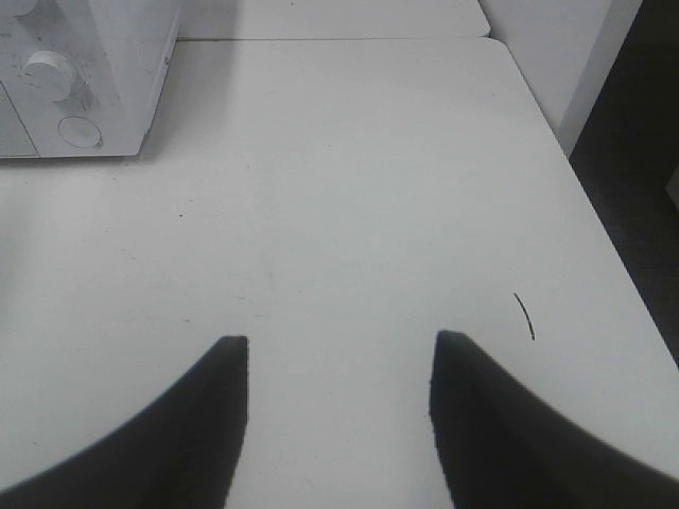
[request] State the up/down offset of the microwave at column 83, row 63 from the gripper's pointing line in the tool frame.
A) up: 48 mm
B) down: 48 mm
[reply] A
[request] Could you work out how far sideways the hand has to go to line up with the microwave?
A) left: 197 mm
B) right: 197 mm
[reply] A
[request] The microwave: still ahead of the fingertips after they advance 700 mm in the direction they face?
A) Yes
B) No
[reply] B
